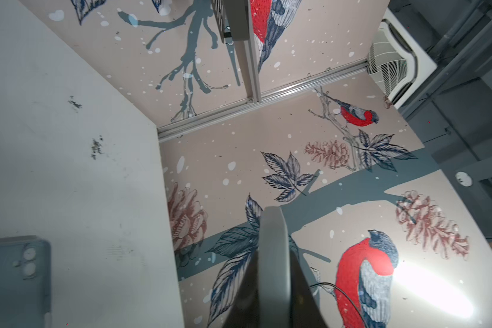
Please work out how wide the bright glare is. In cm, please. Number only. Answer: 7.6
